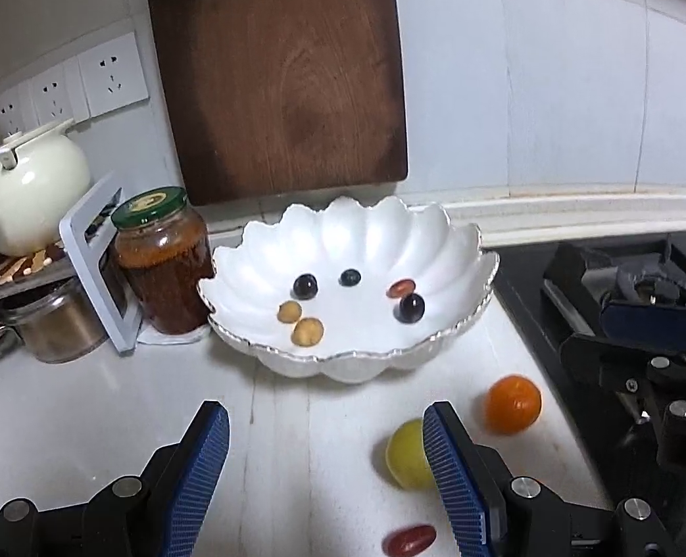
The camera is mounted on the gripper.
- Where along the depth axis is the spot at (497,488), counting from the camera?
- 7.3 centimetres.
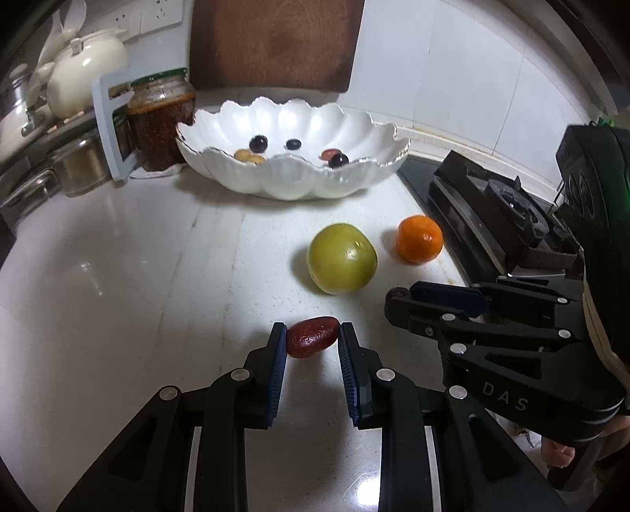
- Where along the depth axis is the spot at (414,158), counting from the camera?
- 37.4 centimetres.
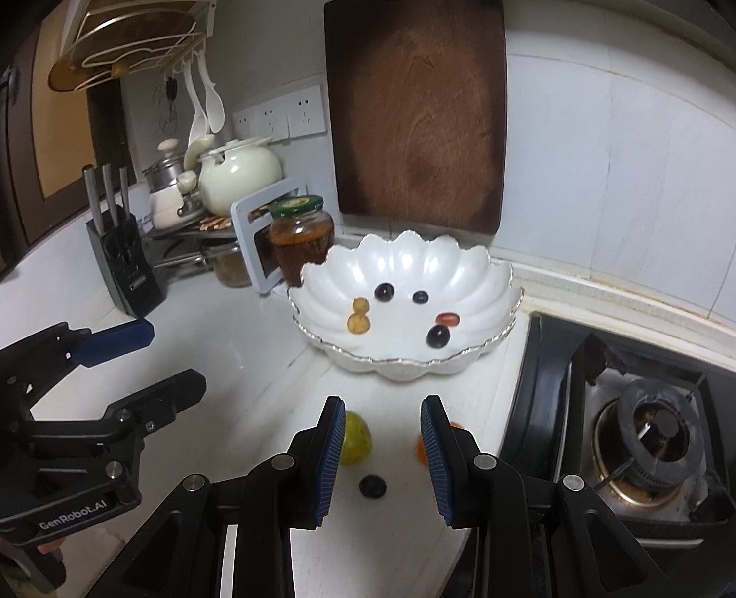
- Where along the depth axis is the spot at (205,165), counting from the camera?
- 43.7 centimetres.
